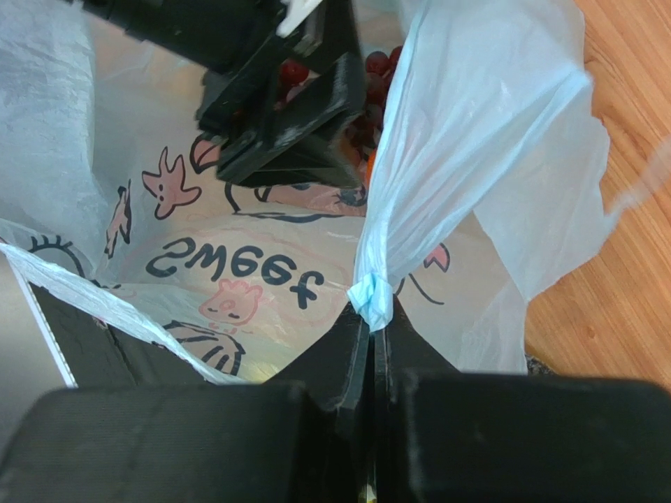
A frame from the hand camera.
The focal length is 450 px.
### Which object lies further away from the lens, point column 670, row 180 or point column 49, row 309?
Point column 49, row 309 is farther.

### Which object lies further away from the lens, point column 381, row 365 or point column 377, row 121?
Point column 377, row 121 is farther.

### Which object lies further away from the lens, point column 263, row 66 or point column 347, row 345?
Point column 263, row 66 is farther.

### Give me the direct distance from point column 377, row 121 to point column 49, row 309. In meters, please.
About 0.361 metres, straight-line.

